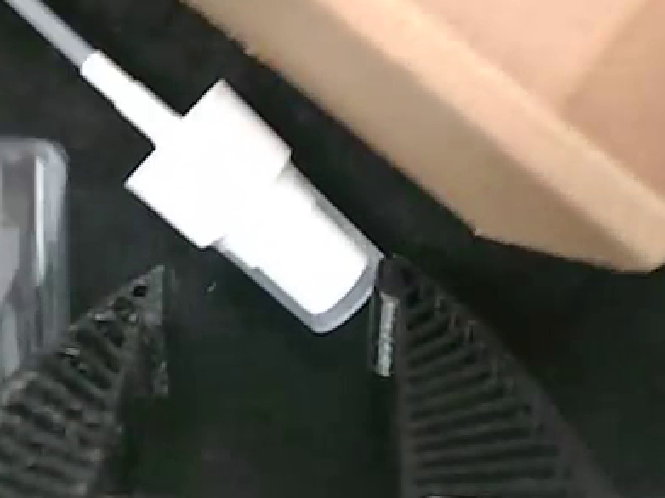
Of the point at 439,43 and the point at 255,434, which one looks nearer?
the point at 439,43

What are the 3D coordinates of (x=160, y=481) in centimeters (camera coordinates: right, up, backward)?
(-3.1, -4.1, -13.8)

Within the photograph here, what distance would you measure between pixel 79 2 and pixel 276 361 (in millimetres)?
72

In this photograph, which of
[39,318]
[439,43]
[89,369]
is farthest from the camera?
[39,318]

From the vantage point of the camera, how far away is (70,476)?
88 mm

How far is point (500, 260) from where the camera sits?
0.146m

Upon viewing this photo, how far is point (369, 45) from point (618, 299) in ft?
0.286

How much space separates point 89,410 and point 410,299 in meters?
0.051

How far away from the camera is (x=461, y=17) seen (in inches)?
5.43

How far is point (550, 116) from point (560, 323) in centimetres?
7.0

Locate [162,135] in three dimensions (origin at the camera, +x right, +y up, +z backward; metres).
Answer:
(-0.029, 0.019, -0.128)

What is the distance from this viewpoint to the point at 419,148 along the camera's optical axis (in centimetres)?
11.5

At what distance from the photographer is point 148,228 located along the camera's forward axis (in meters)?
0.134

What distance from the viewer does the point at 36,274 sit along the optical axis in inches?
5.16

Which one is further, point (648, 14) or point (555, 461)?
point (648, 14)

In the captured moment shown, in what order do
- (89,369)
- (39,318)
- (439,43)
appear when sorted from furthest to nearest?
(39,318) > (89,369) > (439,43)

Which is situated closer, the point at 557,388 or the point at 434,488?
the point at 434,488

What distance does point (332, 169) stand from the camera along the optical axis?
0.453 ft

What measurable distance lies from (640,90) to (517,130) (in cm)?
4.8

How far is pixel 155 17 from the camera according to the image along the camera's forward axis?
13.0 cm

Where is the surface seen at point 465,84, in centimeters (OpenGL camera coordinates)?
(1.4, 1.8, -8.5)

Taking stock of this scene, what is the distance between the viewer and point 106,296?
134 mm

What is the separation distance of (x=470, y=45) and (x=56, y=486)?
0.324ft
